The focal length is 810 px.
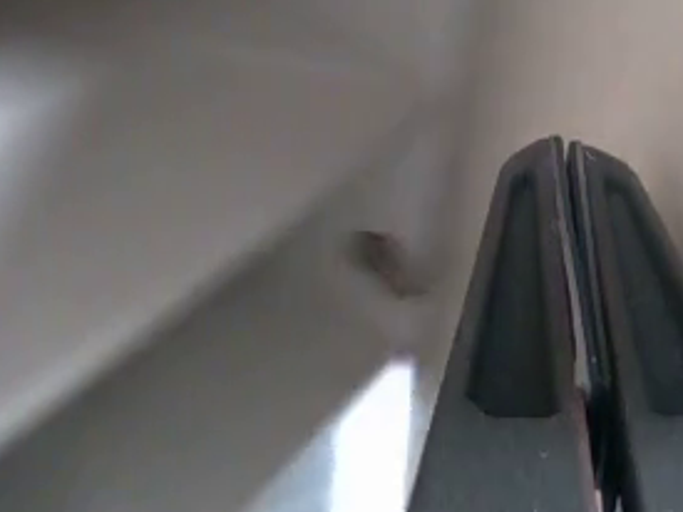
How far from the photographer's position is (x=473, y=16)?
46.8 centimetres

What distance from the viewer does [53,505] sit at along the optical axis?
1.996 ft

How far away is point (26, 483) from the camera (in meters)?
0.617

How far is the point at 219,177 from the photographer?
459mm

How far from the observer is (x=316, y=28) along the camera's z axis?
56.8 cm

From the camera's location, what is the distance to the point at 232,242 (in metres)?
0.425

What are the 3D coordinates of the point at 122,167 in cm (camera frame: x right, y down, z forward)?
(-11.2, -4.7, 45.8)

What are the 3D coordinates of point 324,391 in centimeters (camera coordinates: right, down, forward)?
(-1.0, 11.2, 69.3)

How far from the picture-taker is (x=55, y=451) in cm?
63.2

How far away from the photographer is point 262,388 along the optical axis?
689 millimetres

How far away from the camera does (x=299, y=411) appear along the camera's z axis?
67.8 cm
